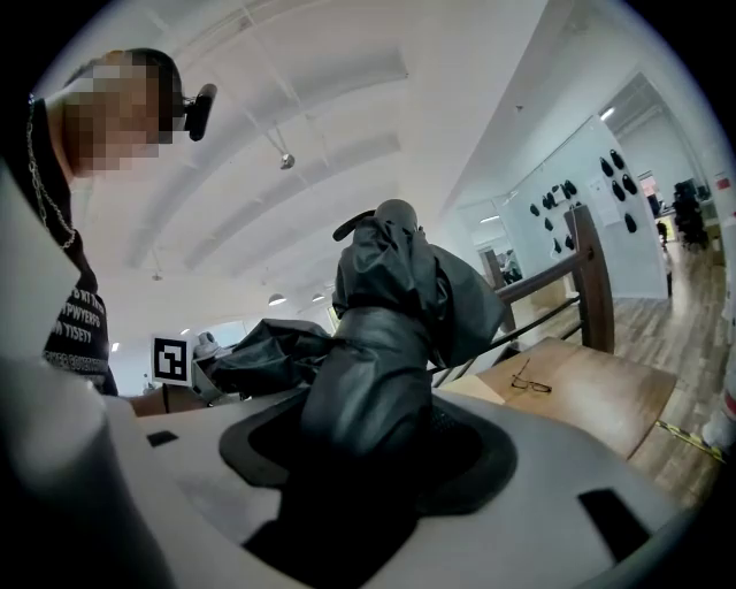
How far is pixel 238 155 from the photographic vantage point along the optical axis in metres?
1.52

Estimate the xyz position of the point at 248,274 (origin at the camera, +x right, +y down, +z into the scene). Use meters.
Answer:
(-3.427, -0.649, 4.373)

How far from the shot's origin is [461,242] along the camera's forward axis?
2907mm

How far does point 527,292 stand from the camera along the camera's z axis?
66.2 cm

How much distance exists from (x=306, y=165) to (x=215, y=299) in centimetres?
431.7

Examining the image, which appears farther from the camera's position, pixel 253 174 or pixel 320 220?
pixel 320 220

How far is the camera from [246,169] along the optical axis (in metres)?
1.79

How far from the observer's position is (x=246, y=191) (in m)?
2.15

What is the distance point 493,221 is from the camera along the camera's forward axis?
3.26 meters

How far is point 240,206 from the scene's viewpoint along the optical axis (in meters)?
2.36

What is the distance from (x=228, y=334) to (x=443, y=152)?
6.83m

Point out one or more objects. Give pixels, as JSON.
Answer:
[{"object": "brown wooden table", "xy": [597, 396]}, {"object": "black folded umbrella", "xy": [385, 310]}]

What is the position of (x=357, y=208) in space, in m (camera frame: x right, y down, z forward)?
(-0.293, -2.153, 3.964)

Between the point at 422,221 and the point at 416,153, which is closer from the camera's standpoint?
the point at 416,153

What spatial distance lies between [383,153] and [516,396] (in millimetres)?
3560

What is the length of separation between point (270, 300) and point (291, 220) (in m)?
1.98

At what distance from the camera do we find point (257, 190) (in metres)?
2.25

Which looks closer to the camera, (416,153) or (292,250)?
(416,153)
